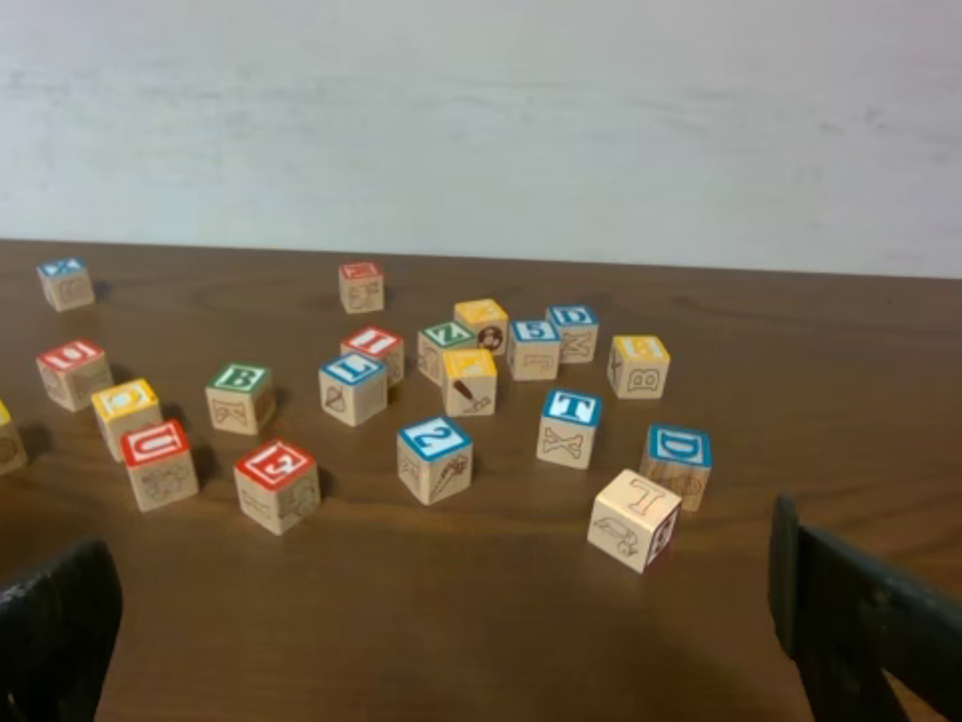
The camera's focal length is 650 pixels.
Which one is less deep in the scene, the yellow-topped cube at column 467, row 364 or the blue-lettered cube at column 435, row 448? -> The blue-lettered cube
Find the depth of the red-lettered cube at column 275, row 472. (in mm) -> 314 millimetres
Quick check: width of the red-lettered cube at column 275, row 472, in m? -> 0.045 metres
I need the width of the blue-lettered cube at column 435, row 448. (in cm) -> 4.1 centimetres
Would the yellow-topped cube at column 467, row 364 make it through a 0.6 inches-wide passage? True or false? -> False
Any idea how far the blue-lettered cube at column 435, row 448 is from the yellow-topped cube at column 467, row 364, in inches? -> 3.3 inches
